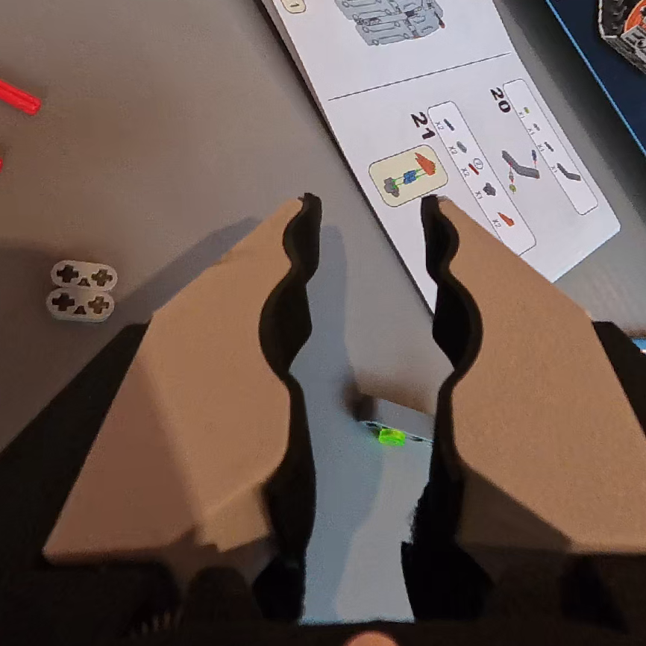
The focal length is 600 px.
(1) pixel [51, 0] further than 290 millimetres from cam
Return a boolean.
Solution: false
(2) Is pixel [4, 89] out past 200 millimetres from the camera? Return a boolean.
Solution: false
(3) Measured from the camera, is pixel [443, 85] farther than pixel [397, 371]? Return a boolean.
Solution: true
